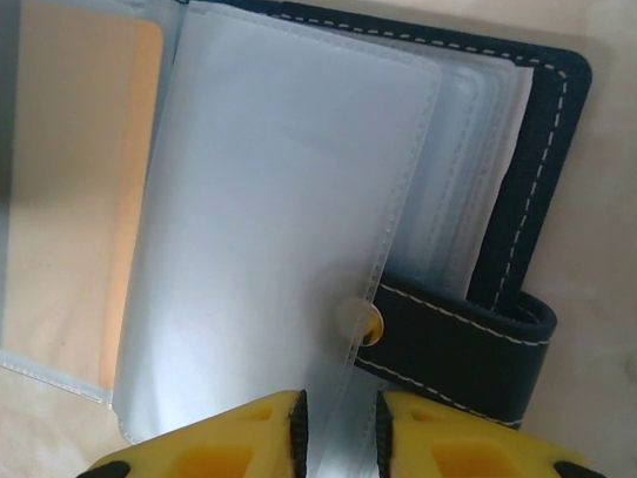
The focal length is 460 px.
sensor-to-spot at pixel [24, 453] distance ... 15.0 centimetres
distance camera to the navy folding card holder seen at [545, 129] ... 7.7 centimetres
dist the spot at pixel [24, 453] to the spot at pixel [269, 422] ... 11.9 centimetres
the spot at pixel [269, 422] depth estimate ... 7.6 centimetres
the spot at pixel [310, 192] vs the spot at pixel [46, 295] nearer ... The spot at pixel [310, 192]
distance between the navy folding card holder seen at [545, 129] and the spot at pixel [339, 320] ... 5.0 centimetres
the spot at pixel [339, 320] z distance from camera ... 8.7 centimetres
